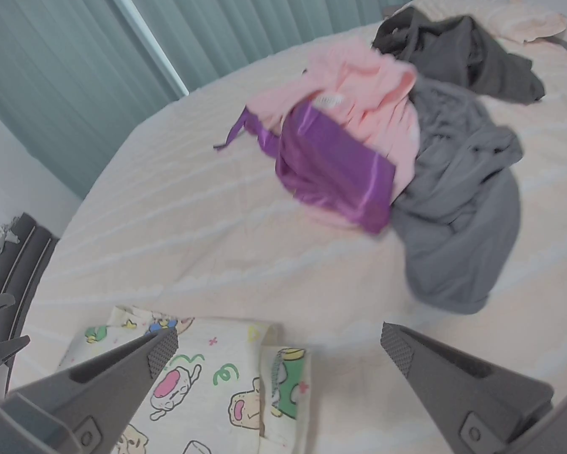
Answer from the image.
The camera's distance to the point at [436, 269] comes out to 13.4 centimetres.
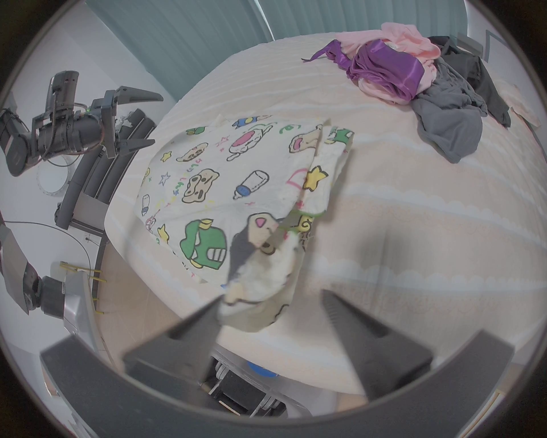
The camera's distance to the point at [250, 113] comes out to 24.5 centimetres.
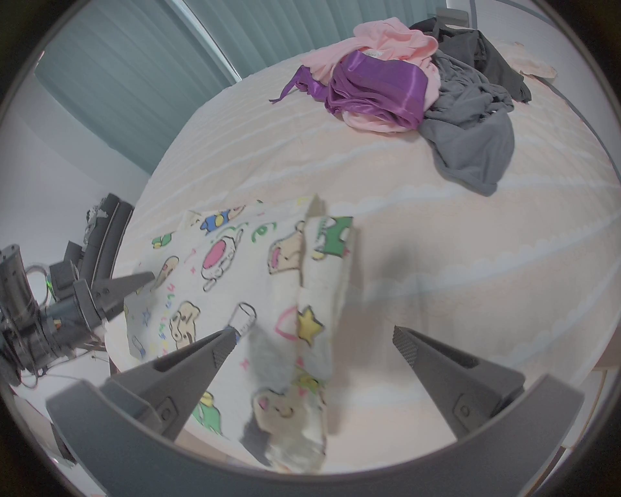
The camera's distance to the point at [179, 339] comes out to 12.0 centimetres.
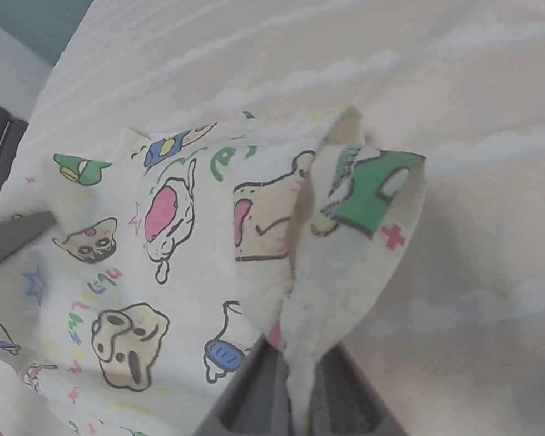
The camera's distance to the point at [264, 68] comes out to 20.4 centimetres.
